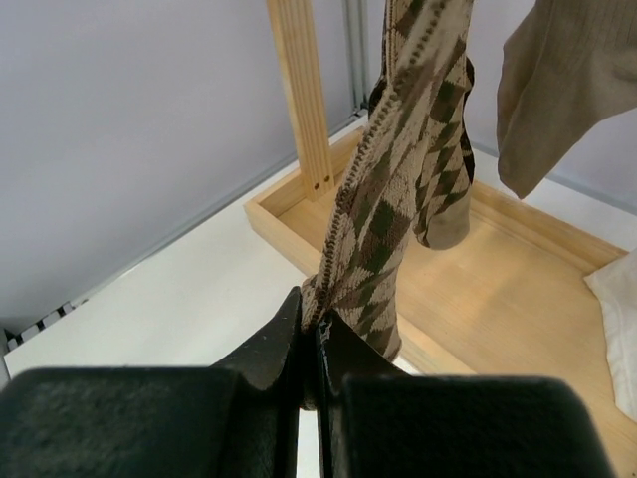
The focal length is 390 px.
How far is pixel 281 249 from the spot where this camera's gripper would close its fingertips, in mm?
384

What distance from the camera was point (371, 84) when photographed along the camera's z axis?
768 mm

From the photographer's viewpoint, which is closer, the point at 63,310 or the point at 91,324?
the point at 91,324

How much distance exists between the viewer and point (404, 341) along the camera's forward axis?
0.390 m

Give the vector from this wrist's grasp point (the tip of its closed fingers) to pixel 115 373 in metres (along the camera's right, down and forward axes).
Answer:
(-0.014, -0.009, -0.115)

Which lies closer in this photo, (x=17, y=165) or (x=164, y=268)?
(x=17, y=165)

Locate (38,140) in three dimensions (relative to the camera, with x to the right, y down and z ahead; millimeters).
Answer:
(-337, -122, 463)

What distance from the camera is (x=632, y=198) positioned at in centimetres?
52.0

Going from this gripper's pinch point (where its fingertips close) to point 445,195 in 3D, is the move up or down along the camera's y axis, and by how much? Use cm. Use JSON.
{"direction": "up", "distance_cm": 6.0}

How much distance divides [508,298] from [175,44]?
0.527 metres

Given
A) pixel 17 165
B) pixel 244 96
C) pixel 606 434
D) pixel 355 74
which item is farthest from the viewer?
pixel 355 74

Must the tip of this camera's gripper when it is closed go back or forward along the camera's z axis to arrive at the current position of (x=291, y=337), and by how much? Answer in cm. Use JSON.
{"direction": "back", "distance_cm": 5.2}

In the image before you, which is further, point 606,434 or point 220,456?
point 606,434

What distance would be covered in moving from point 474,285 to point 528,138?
0.621 feet

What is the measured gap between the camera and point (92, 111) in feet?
1.596

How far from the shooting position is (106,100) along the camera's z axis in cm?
49.1

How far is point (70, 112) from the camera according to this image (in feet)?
1.543

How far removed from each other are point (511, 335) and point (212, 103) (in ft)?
1.691

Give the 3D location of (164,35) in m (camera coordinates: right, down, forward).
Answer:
(-0.198, -0.267, 0.498)

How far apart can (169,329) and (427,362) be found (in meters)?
0.311

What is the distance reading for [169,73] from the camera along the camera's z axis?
0.527 meters

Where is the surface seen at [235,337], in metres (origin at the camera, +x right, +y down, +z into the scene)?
(-0.099, 0.113, 0.465)

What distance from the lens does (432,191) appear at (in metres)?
0.319

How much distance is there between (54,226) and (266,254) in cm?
29.1

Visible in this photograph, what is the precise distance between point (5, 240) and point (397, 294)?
1.649 feet

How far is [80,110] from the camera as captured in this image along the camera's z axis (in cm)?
47.7

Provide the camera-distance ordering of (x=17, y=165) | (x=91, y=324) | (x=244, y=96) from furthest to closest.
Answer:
(x=244, y=96)
(x=91, y=324)
(x=17, y=165)
